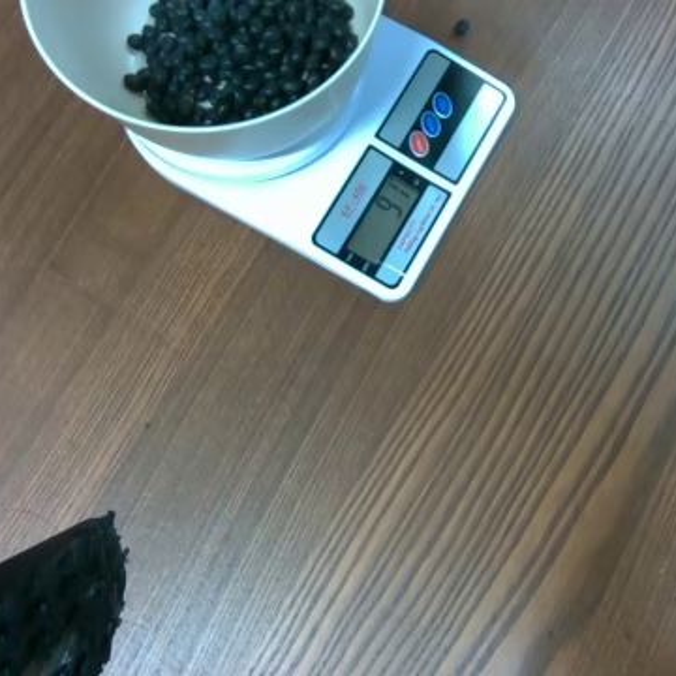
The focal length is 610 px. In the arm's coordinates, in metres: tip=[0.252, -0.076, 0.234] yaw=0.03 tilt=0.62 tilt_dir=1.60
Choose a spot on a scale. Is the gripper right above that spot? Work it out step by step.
Scale: at (353, 198)
Where the gripper would land: (415, 475)
Offset right in the picture ≈ -0.036 m
Offset up in the picture ≈ 0.153 m
Picture right, in the arm's axes = (cos(yaw), sin(yaw)) = (cos(0.03), sin(0.03)) = (1.000, 0.030)
Picture up, in the arm's axes = (-sin(yaw), cos(yaw)) = (-0.030, 1.000)
Move = offset right × picture right + offset up × picture up = -0.036 × (1.000, 0.030) + 0.153 × (-0.030, 1.000) = (-0.041, 0.152) m
Target = tip + move = (0.252, -0.076) + (-0.041, 0.152) = (0.211, 0.076) m
Length of the move = √((-0.041)² + 0.152²) = 0.157 m
Lined up (within 0.02 m)? 0.157 ≥ 0.02, so no
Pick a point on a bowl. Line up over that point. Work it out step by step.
Bowl: at (77, 29)
Where the gripper would land: (415, 475)
Offset right in the picture ≈ -0.169 m
Offset up in the picture ≈ 0.215 m
Picture right, in the arm's axes = (cos(yaw), sin(yaw)) = (cos(0.03), sin(0.03)) = (1.000, 0.030)
Picture up, in the arm's axes = (-sin(yaw), cos(yaw)) = (-0.030, 1.000)
Move = offset right × picture right + offset up × picture up = -0.169 × (1.000, 0.030) + 0.215 × (-0.030, 1.000) = (-0.175, 0.210) m
Target = tip + move = (0.252, -0.076) + (-0.175, 0.210) = (0.077, 0.134) m
Length of the move = √((-0.175)² + 0.210²) = 0.273 m
Lined up already (within 0.02 m)? 0.273 ≥ 0.02, so no
